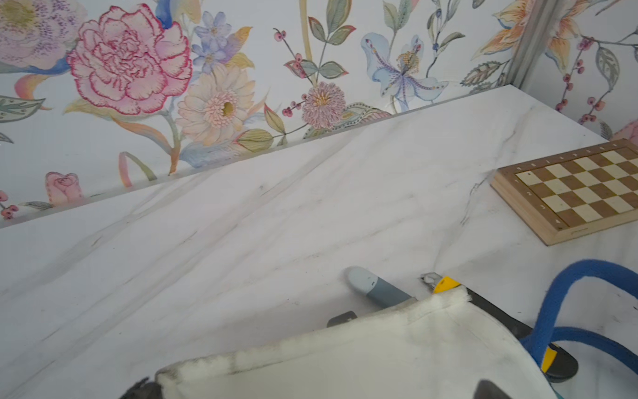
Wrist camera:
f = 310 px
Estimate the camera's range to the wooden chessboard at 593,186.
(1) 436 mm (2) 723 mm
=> (1)
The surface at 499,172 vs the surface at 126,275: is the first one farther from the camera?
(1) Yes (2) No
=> (1)
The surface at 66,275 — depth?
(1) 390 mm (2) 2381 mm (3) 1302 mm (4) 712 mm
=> (1)
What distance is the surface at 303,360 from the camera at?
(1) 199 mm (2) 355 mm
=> (1)
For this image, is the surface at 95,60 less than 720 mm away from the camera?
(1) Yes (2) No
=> (1)
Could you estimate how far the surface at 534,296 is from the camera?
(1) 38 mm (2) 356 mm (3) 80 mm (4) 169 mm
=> (2)
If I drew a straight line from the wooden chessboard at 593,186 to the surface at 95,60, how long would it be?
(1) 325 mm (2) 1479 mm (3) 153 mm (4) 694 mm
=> (4)
